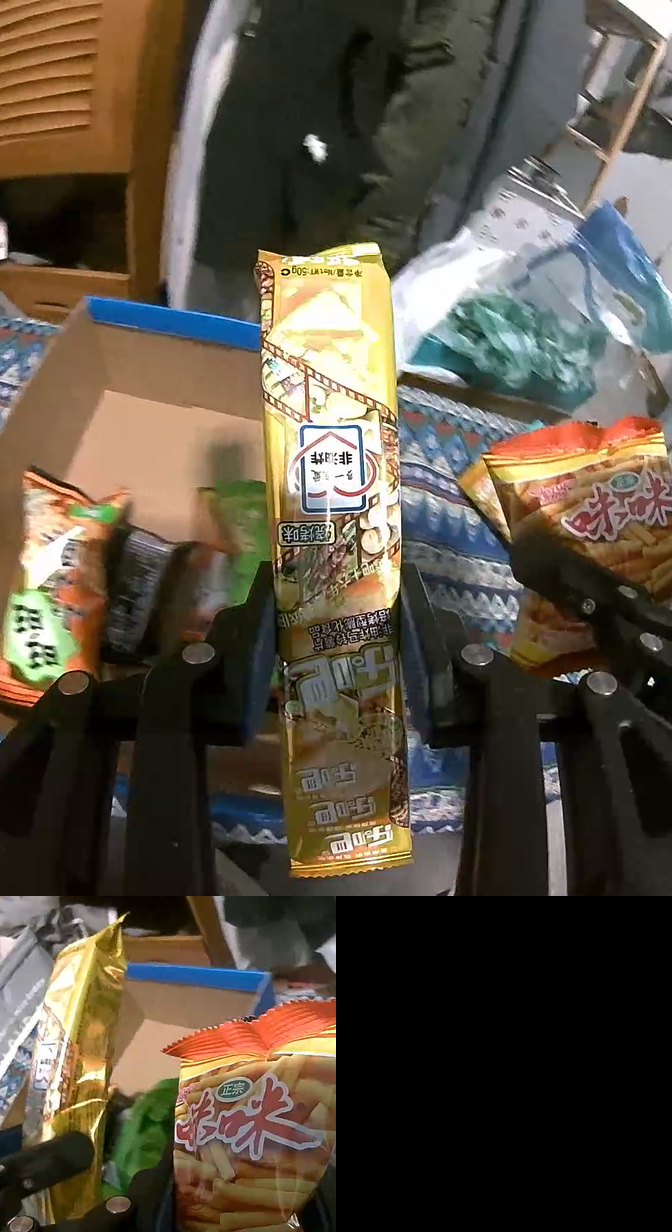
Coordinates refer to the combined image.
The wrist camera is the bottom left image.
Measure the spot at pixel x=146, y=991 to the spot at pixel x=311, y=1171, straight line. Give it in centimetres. 37.7 cm
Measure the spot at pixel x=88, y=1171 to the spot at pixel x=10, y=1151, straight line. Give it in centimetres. 4.6 cm
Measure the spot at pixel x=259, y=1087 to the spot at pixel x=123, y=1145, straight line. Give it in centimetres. 18.9 cm
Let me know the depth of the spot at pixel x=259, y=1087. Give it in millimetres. 84 mm
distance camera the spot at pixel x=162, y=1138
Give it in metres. 0.246 m
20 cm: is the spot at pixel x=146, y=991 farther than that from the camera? yes
